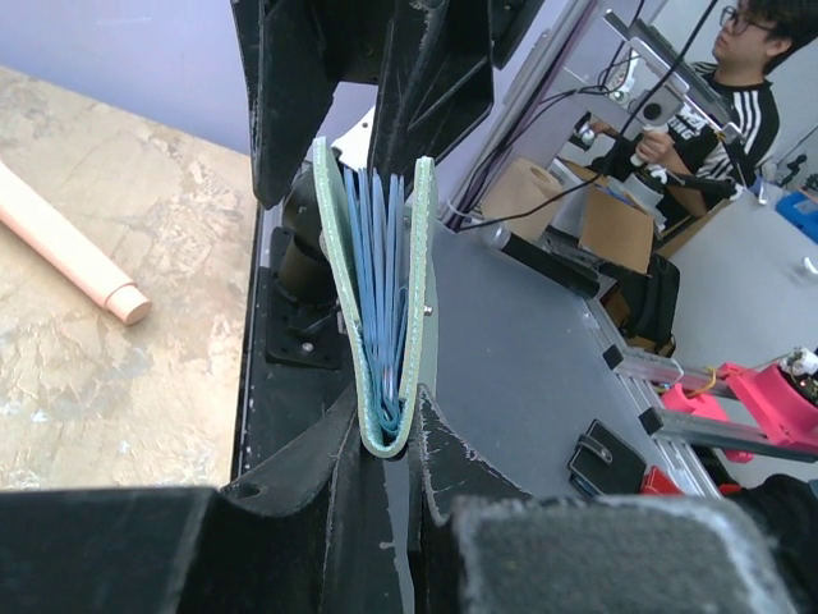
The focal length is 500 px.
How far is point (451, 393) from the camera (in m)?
0.520
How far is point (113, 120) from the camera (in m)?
0.588
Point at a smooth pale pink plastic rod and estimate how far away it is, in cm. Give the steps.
Position in the image: (27, 214)
Endpoints: (51, 263), (79, 231)
Size in the image = √((79 − 51)² + (263 − 231)²) = 43 px
Physical size ≈ 3.2 cm
Depth = focal length × physical size ÷ size in the image = 500 × 3.2 ÷ 43 = 37.2 cm
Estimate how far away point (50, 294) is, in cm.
38.3
